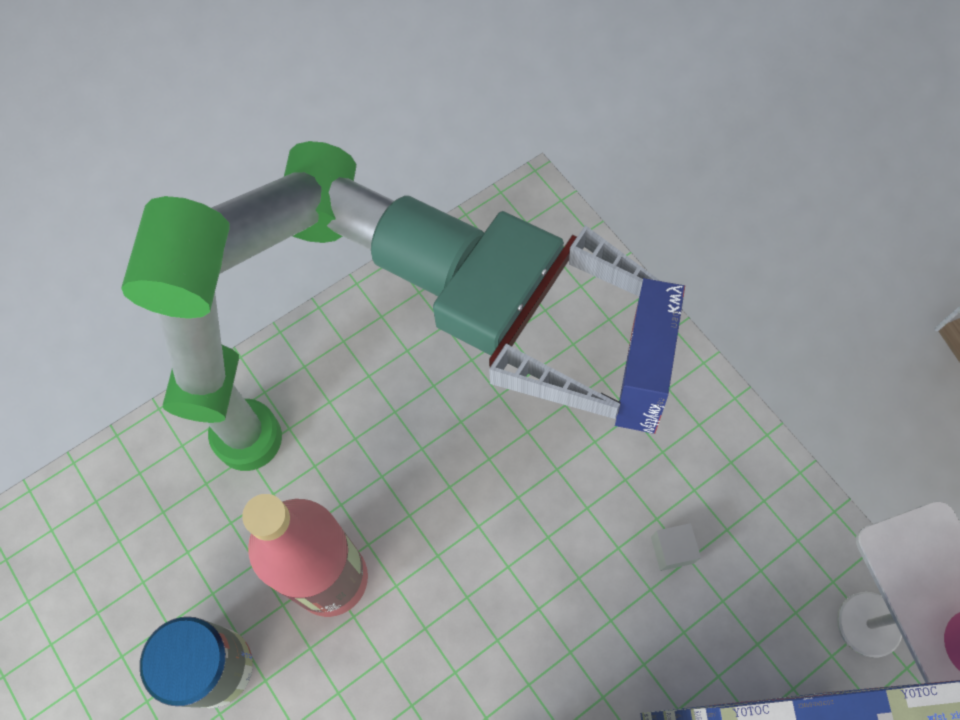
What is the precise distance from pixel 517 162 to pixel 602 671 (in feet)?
4.591

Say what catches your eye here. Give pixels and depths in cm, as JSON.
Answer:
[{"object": "bottle", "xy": [304, 554], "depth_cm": 71.2}, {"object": "can", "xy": [195, 664], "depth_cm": 79.1}]

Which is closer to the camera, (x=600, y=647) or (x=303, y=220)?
(x=303, y=220)

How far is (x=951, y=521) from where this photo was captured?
777mm

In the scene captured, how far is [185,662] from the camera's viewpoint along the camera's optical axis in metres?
0.792

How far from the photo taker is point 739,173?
2063 millimetres

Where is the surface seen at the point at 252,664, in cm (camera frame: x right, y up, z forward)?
(-22.0, -29.4, 89.1)

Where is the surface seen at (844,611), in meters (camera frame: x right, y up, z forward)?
(0.358, -0.247, 0.905)

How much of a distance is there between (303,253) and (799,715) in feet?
5.224

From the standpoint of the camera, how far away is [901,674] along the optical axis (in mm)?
891

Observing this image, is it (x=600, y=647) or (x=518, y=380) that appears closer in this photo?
(x=518, y=380)

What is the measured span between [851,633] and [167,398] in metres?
0.679

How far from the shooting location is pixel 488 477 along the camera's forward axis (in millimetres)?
963

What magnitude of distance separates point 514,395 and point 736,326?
3.479ft

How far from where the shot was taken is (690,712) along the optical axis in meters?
0.665

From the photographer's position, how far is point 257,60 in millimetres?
2182

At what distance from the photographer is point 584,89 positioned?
2.148m

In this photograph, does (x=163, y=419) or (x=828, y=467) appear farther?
(x=828, y=467)
